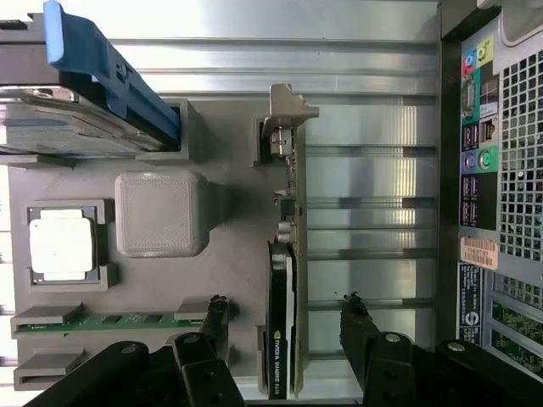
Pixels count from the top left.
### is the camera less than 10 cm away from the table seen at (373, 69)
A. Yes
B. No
B

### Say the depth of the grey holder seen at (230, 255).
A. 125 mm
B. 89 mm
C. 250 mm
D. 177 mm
C

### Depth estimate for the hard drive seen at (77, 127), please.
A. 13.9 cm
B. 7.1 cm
A

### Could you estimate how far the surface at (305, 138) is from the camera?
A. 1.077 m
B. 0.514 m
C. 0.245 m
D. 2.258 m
C

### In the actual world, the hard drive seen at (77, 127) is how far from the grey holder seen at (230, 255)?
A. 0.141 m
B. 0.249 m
A

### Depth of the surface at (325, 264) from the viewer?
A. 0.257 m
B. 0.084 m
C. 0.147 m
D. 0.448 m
A

